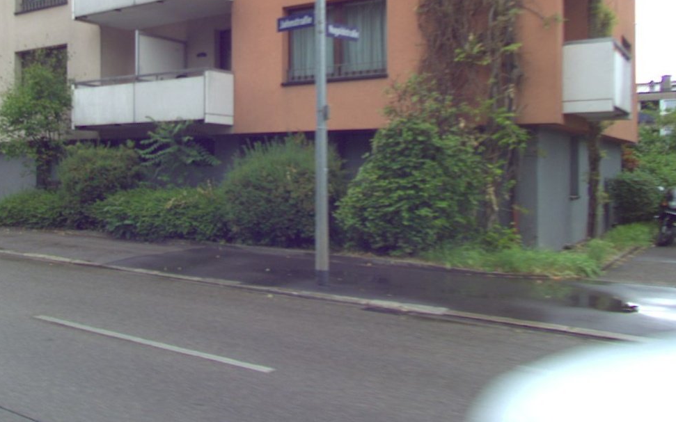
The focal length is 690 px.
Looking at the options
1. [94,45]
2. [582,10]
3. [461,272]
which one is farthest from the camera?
[94,45]

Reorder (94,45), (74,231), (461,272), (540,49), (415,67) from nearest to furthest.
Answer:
(461,272)
(540,49)
(415,67)
(74,231)
(94,45)

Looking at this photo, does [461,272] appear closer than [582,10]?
Yes

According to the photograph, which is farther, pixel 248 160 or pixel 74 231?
pixel 74 231

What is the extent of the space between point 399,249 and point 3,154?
1374 centimetres

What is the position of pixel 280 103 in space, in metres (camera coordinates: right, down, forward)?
(-1.25, -2.26, 14.97)

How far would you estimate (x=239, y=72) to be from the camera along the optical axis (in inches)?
604

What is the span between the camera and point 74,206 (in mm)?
15750

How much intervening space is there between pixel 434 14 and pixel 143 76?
6.67m

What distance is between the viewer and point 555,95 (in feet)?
41.0

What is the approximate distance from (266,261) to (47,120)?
778 cm

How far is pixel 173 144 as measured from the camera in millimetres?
15206

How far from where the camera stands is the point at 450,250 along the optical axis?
40.6ft

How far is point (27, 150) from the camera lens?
55.6 feet

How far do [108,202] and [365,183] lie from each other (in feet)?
20.0

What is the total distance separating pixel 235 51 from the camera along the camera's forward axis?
1538 centimetres

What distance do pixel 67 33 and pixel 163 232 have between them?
741cm

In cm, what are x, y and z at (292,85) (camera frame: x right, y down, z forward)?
(-98, -259, 1481)

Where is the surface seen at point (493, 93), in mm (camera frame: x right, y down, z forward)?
(2668, -2033, 12881)

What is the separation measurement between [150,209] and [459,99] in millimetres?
6536

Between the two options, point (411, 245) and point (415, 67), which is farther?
point (415, 67)

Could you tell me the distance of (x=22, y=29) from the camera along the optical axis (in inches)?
740

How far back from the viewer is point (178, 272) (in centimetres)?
1417
